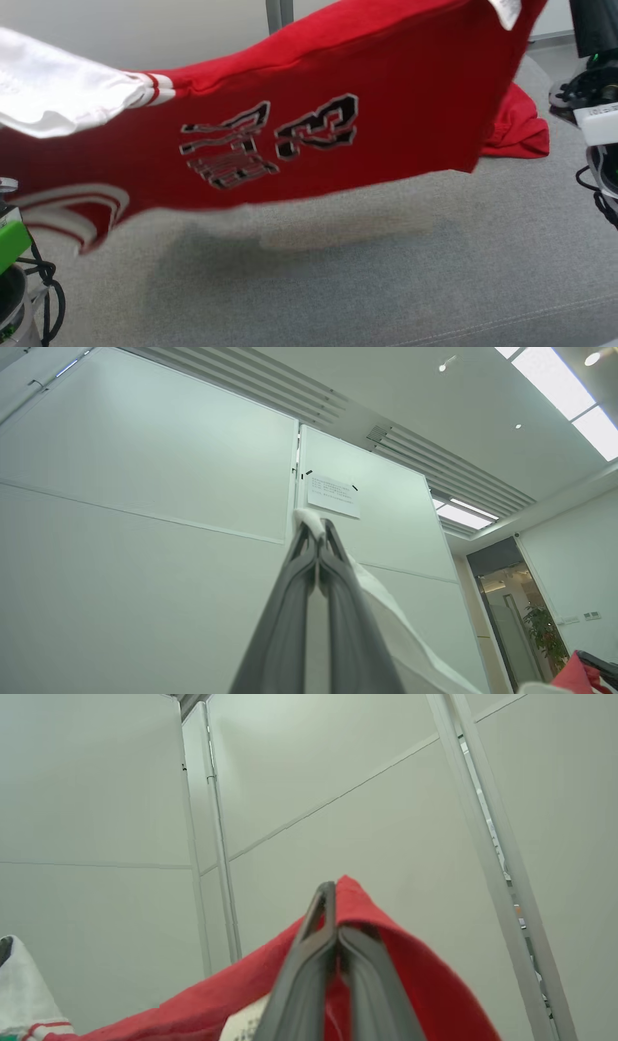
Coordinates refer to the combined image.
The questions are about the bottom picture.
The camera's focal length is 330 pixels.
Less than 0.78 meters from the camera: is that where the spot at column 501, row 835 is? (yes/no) yes
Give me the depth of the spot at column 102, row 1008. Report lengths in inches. 31.1 inches
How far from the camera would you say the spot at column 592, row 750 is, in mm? 471 millimeters
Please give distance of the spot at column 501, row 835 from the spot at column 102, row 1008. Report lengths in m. 0.958 meters
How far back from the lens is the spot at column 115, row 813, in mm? 923 millimeters
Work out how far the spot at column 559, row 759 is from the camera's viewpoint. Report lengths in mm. 499 millimeters
